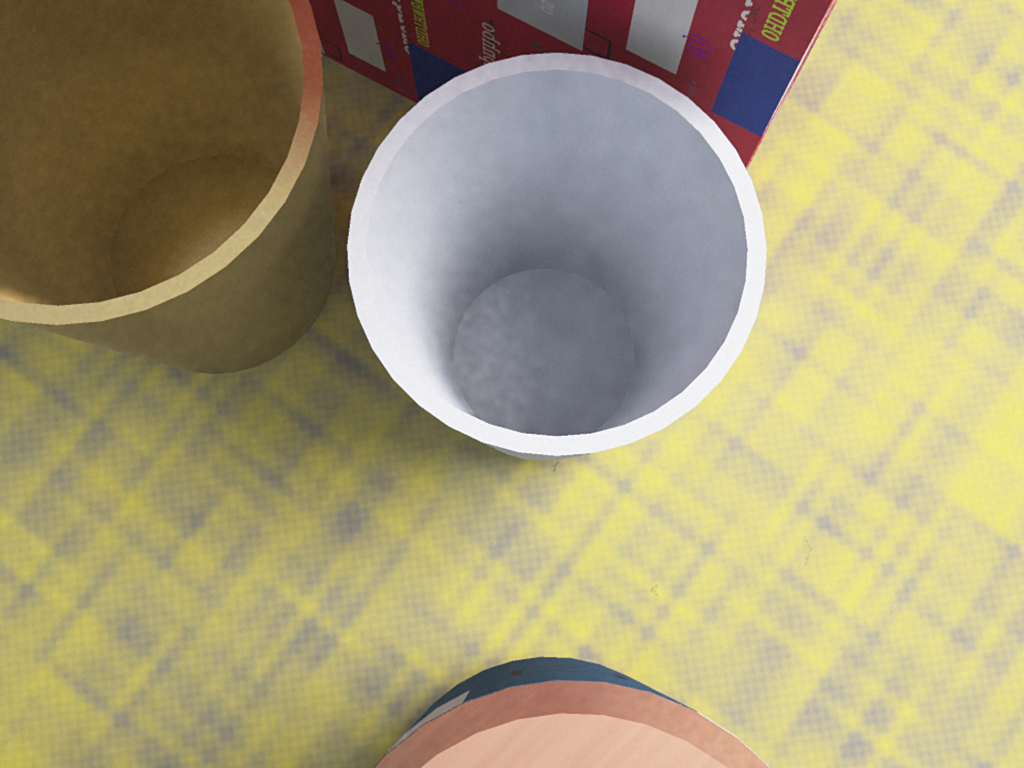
Quick one: depth of the cup at column 556, row 254? Give it in cm. Number only. Answer: 27.4
Point column 595, row 121 and point column 788, row 633: which is further from the camera? Answer: point column 788, row 633
Which is the closer of the two, point column 272, row 89 or point column 754, row 245? Answer: point column 754, row 245
In this picture, how far from the camera is point column 3, row 211? Give it in cm. Number only. Answer: 23.6
